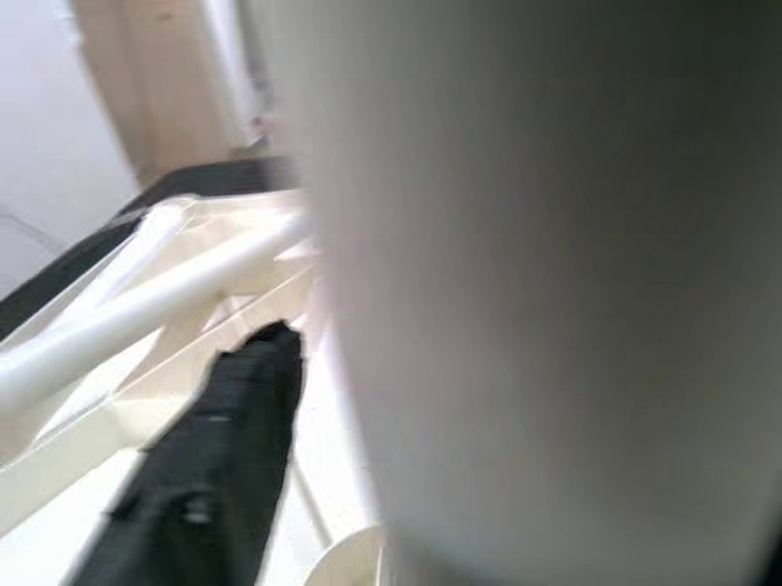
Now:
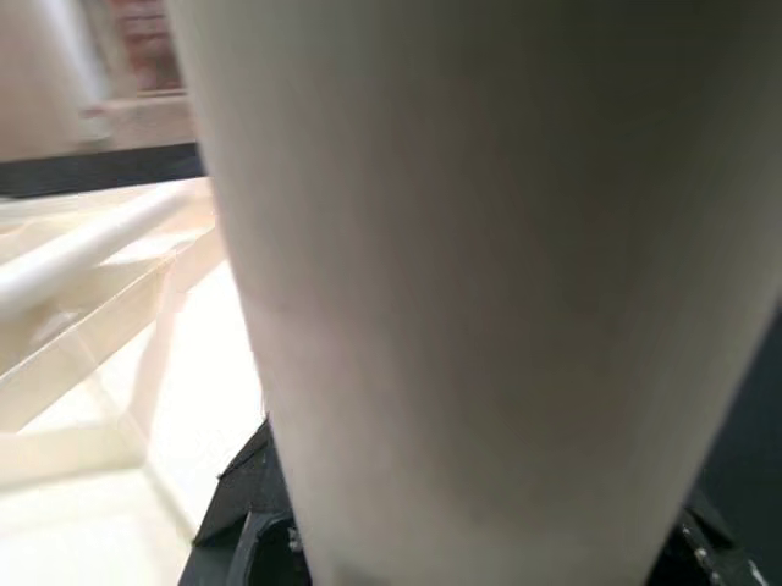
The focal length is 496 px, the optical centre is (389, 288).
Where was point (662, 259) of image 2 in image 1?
out of view
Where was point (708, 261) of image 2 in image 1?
out of view
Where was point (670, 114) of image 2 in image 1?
out of view
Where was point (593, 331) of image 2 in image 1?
out of view
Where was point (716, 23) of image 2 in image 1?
out of view
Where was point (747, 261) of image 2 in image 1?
out of view
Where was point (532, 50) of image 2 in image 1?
out of view
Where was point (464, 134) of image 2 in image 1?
out of view
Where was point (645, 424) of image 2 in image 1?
out of view
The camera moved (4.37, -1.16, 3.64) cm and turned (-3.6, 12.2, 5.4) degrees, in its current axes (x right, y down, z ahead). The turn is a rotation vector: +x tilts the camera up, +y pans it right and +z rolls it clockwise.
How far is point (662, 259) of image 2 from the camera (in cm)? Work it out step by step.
Same point in image 1: out of view, so can't triangulate
Depth ~ 4.5 cm
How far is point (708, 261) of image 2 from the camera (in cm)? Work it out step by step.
Same point in image 1: out of view, so can't triangulate
Depth ~ 4.6 cm
